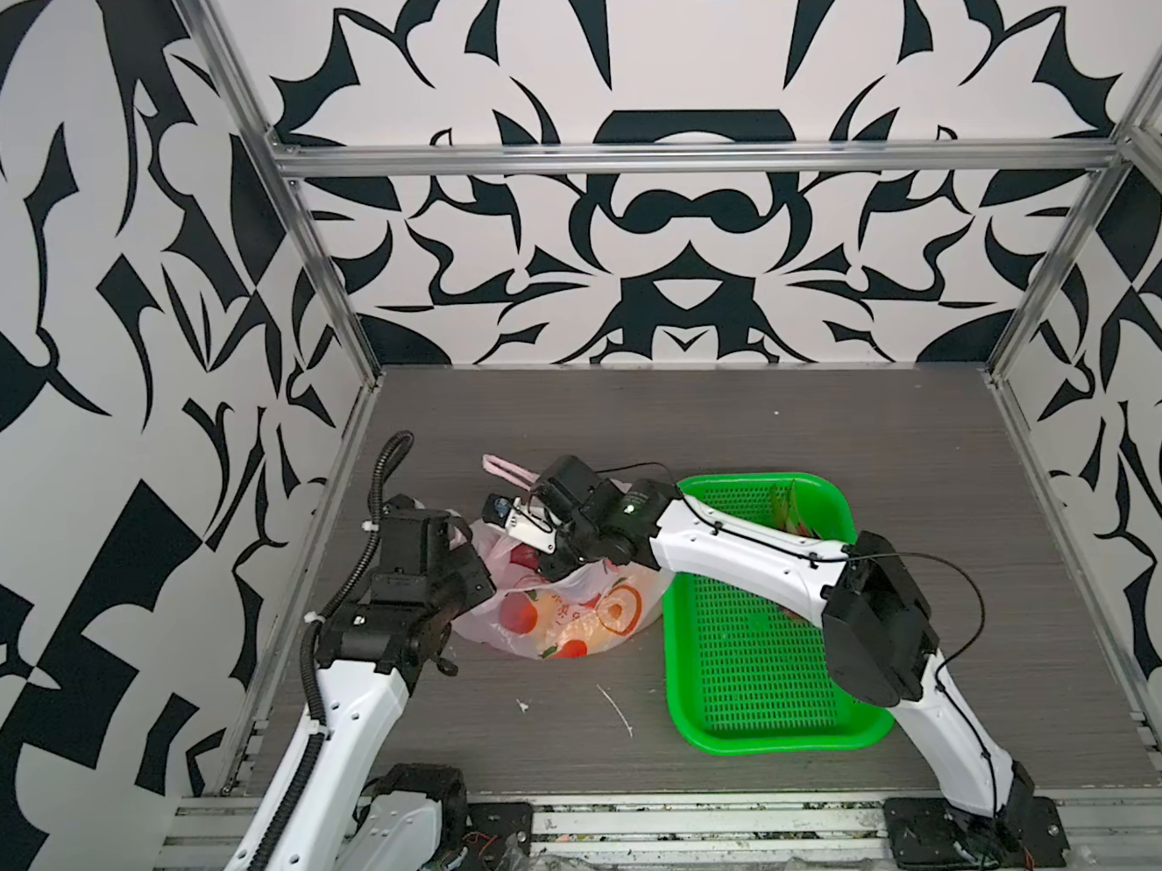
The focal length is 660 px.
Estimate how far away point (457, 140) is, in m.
0.959
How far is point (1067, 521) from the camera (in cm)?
109.3
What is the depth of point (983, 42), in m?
0.859
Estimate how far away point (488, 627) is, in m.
0.858
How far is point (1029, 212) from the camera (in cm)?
104.5
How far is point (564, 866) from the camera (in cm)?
73.7
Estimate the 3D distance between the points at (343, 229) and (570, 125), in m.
0.409
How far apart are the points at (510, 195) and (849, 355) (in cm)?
68.1
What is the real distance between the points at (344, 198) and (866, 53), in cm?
78.4
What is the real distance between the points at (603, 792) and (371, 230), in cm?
88.8
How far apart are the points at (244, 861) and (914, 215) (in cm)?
111.4
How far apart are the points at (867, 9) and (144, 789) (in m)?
1.238
